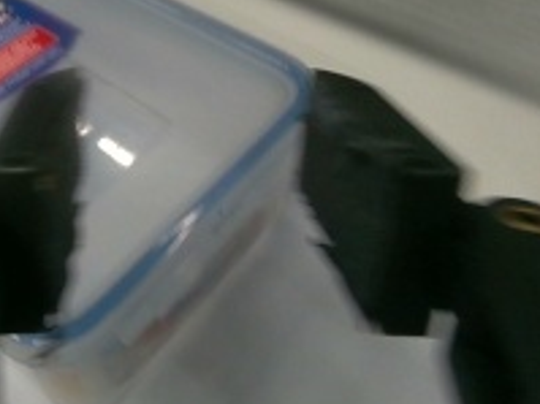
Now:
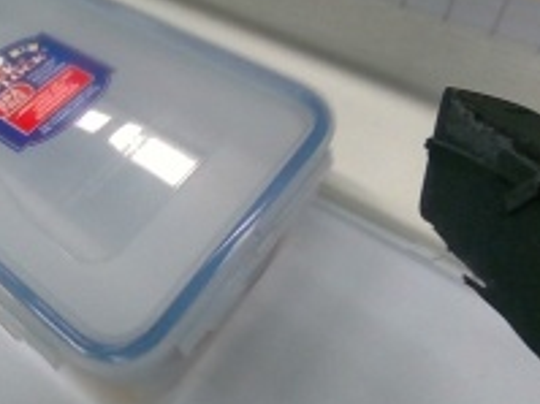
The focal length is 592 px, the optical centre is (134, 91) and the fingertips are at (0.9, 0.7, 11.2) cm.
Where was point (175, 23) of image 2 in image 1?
out of view
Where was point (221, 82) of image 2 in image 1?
[196, 42]
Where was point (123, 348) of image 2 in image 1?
[53, 333]
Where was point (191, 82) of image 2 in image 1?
[163, 42]
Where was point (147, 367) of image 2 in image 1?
[84, 356]
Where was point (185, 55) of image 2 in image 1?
[160, 11]
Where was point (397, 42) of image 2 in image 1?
out of view
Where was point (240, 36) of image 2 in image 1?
out of view
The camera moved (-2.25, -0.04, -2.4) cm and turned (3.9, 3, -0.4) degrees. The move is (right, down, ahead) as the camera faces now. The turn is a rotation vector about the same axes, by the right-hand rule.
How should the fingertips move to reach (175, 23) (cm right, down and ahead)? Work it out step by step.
In image 1: out of view, so can't triangulate
Depth by eye ≈ 35.7 cm
Right of the camera = (x - centre x) · depth / focal length = (175 - 134) · 35.7 / 592 = 2.5 cm
Down from the camera = (y - centre y) · depth / focal length = (23 - 91) · 35.7 / 592 = -4.1 cm
Offset = (right, down, depth) - fingertips = (2.5, -4.1, 35.7) - (0.9, 0.7, 11.2) = (1.6, -4.8, 24.5) cm
Between the fingers? no
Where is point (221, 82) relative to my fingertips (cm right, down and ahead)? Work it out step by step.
In image 1: (196, 42)
Lens distortion: small
Corrected for the turn = (196, 42) rotated by (-3.9, -3, 0.4) degrees = (165, 83)
Disparity in x = 165 - 221 = -56 px
Pixels from centre = 165 - 134 = 31 px
Depth = (focal length · move right - pixels from centre · move ahead) / disparity = (592 · (-2.25) - 31 · (-2.4)) / (-56) = (-1332 - (-74.4)) / (-56) = -1257.6 / (-56) = 22.5 cm
Right of the camera = (x - centre x) · depth / focal length = (221 - 134) · 22.5 / 592 = 3.3 cm
Down from the camera = (y - centre y) · depth / focal length = (82 - 91) · 22.5 / 592 = -0.3 cm
Offset = (right, down, depth) - fingertips = (3.3, -0.3, 22.5) - (0.9, 0.7, 11.2) = (2.4, -1.0, 11.3) cm
Between the fingers? no
